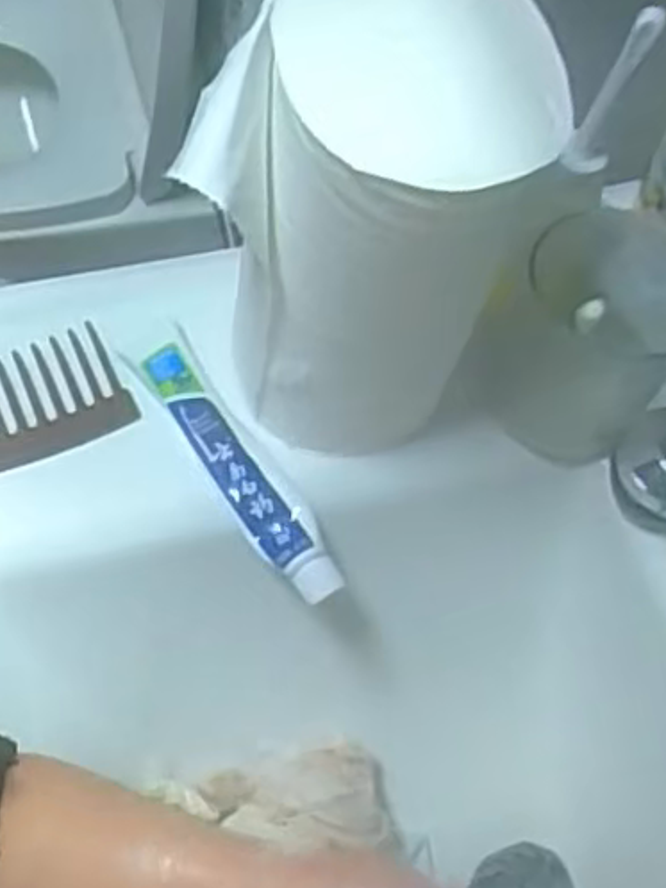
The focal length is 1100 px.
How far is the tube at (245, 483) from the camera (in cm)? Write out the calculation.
Endpoints: (145, 339), (330, 599)
Actual size ≈ 14.8 cm
Apparent size = √((330 − 145)² + (599 − 339)²) = 319 px
Distance = focal length × actual size ÷ apparent size = 1100 × 14.8 ÷ 319 = 51.0 cm
